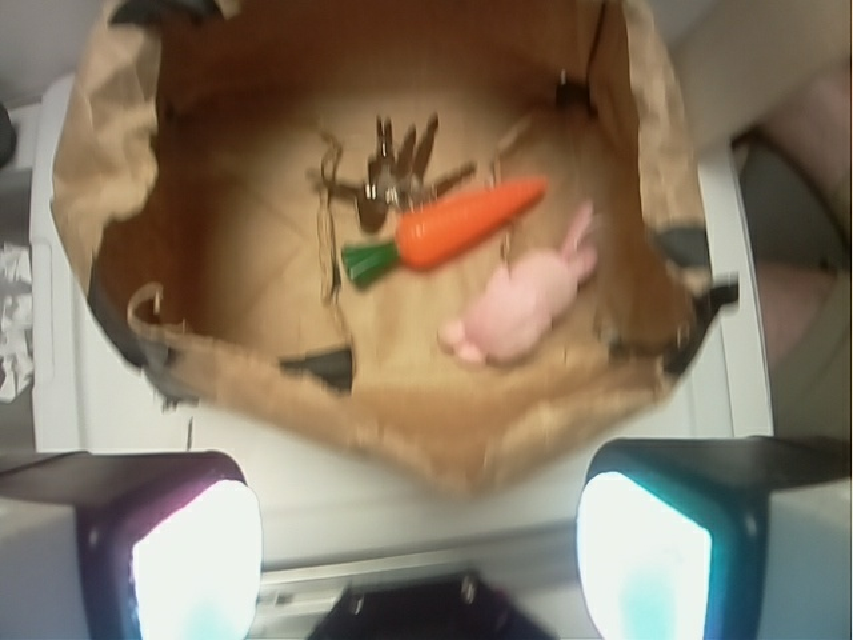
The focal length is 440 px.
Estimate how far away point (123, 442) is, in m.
0.23
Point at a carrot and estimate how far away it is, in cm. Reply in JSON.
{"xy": [433, 234], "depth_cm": 24.1}
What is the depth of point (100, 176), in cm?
14.7
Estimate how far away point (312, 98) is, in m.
0.26
